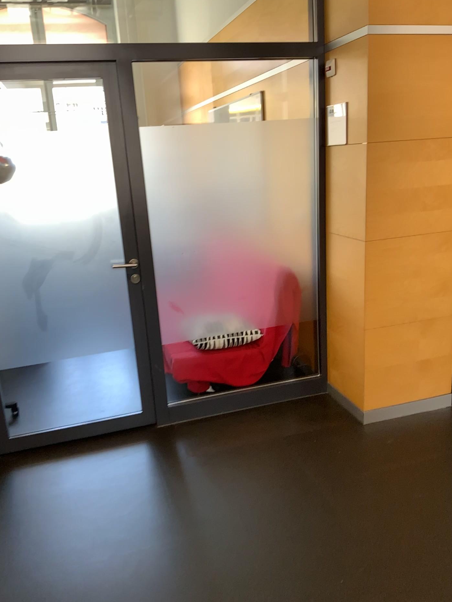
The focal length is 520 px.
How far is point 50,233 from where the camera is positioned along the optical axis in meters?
2.75

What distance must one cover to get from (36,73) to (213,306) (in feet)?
5.10

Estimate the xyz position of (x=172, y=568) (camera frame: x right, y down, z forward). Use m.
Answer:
(-0.21, 1.06, 2.05)

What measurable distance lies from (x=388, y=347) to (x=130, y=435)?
62.3 inches

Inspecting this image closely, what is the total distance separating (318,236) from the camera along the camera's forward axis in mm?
3215

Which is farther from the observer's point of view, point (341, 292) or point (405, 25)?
point (341, 292)

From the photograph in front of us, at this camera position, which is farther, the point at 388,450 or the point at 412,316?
the point at 412,316

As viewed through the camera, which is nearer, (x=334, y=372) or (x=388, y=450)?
(x=388, y=450)

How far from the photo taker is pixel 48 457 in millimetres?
2887

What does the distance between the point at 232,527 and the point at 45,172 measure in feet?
6.41

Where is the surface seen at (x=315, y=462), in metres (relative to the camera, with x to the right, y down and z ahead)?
(0.46, 0.83, 2.68)

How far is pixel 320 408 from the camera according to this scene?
10.7 feet

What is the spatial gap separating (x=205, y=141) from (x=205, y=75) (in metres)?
2.09

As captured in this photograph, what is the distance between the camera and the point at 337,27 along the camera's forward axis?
8.59ft

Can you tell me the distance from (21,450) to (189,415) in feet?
3.17

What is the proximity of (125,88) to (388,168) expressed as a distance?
4.65 ft

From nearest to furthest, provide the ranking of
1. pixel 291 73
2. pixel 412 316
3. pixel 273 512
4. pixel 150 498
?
pixel 273 512 → pixel 150 498 → pixel 412 316 → pixel 291 73

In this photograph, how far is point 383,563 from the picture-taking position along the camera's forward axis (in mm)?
2004

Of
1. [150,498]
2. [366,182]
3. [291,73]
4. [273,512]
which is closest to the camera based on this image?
[273,512]

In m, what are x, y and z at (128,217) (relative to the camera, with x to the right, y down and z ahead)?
(-0.53, -0.46, 2.81)

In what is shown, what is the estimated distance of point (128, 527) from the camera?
2.29 m

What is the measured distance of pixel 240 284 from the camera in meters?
3.15

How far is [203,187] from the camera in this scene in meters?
2.91
